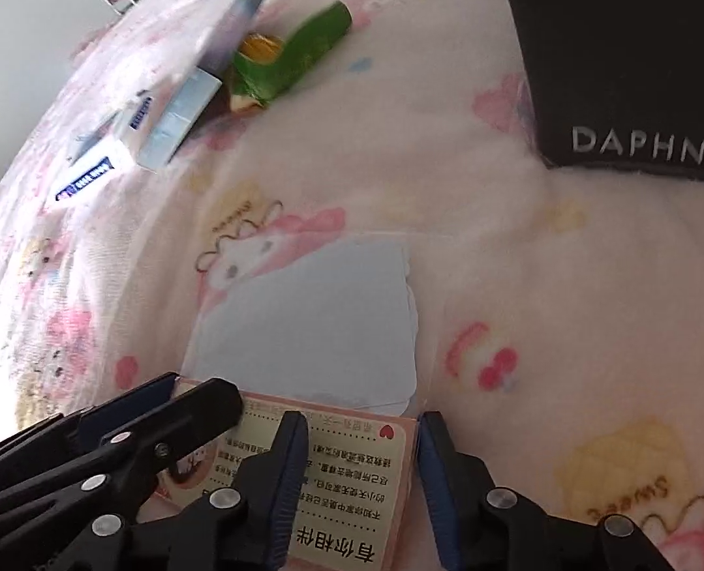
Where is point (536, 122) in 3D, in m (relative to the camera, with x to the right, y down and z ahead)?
(0.075, -0.069, 0.144)

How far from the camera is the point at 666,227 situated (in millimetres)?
113

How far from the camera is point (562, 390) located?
0.339 ft

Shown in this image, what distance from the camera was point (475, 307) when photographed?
0.127 meters

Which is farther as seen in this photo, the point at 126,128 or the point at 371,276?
the point at 126,128

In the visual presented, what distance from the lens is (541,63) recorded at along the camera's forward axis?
11.7 cm

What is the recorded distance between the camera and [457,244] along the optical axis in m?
0.142

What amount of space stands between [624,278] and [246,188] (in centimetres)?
18.1

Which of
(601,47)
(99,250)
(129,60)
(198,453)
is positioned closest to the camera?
(601,47)

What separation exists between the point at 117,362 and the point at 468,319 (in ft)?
0.556

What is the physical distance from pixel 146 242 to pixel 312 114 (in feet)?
0.401

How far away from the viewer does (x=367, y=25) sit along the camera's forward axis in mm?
246

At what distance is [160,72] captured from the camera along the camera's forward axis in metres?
0.371

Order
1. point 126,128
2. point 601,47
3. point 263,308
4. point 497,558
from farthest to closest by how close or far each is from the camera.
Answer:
point 126,128 > point 263,308 > point 601,47 > point 497,558

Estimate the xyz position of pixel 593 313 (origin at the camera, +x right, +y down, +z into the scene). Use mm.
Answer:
(76, 8, 110)

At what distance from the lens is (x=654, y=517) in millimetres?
73

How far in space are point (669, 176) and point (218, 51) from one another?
25.5cm

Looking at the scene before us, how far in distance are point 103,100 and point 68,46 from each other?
2.222 meters

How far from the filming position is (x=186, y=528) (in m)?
0.063

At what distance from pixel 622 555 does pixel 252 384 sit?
130 millimetres

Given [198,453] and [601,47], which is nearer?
[601,47]

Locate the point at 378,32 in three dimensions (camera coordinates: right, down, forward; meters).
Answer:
(0.017, -0.174, 0.235)
